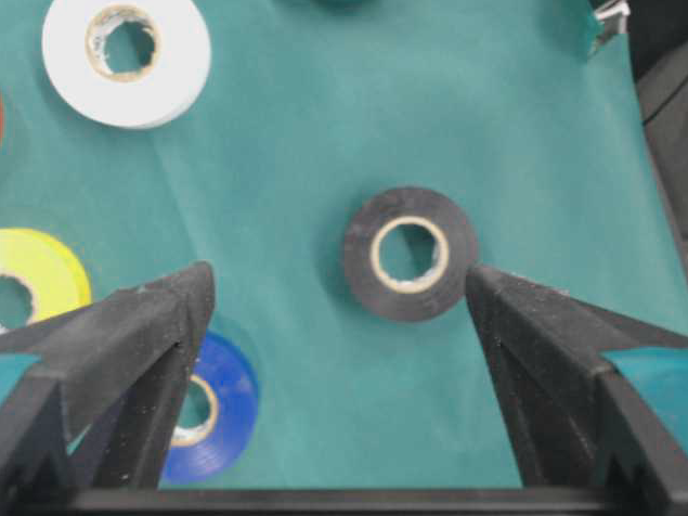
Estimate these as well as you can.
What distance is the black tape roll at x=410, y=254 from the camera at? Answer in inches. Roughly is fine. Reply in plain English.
The black tape roll at x=410, y=254 appears at a camera distance of 14 inches.
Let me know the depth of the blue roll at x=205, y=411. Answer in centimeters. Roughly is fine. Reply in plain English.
The z-distance from the camera to the blue roll at x=205, y=411 is 35 centimeters.
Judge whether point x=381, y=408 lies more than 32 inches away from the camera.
no
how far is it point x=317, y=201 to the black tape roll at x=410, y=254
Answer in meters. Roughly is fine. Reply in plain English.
The straight-line distance between point x=317, y=201 and the black tape roll at x=410, y=254 is 0.05 meters.
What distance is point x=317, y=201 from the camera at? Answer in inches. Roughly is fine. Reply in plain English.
Point x=317, y=201 lies at roughly 14 inches from the camera.
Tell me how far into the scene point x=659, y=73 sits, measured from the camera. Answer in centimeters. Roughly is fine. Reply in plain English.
The estimated depth of point x=659, y=73 from the camera is 41 centimeters.
